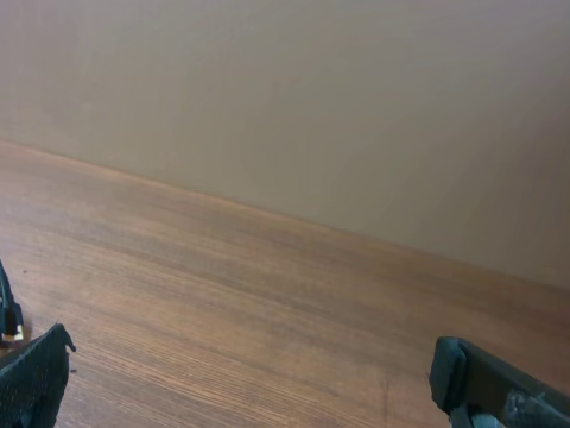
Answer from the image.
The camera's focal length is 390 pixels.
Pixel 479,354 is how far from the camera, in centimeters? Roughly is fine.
8 cm from the camera.

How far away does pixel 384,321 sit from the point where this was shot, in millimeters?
Roughly 436 mm from the viewpoint.

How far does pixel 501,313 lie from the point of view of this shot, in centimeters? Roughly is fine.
Maybe 51 cm.

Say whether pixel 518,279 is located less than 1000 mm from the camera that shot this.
yes

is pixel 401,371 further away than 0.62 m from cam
no

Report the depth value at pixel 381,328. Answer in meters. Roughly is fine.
Roughly 0.42 m from the viewpoint.

